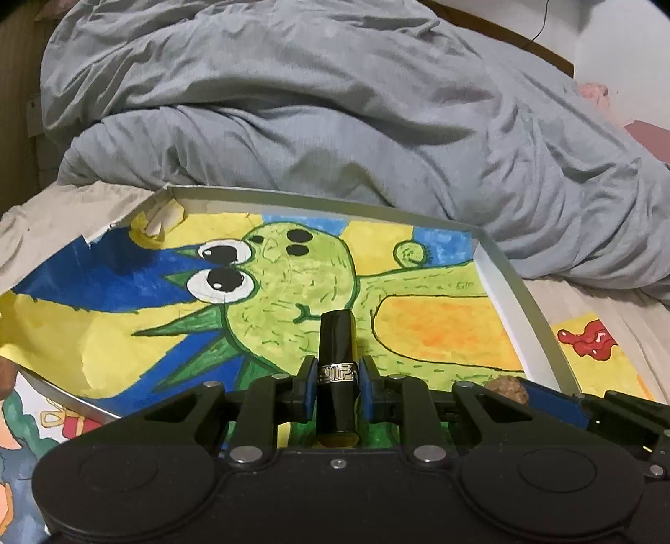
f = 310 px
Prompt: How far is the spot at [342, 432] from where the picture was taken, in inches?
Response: 4.7 in

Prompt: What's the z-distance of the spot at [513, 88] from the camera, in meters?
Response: 0.388 m

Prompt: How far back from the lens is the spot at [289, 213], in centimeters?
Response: 31.1 cm

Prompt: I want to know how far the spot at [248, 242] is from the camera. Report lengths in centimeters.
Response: 27.8 cm

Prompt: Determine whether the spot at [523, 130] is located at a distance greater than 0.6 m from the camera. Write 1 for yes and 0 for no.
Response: 0

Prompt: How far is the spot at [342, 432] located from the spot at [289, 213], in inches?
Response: 9.5 in

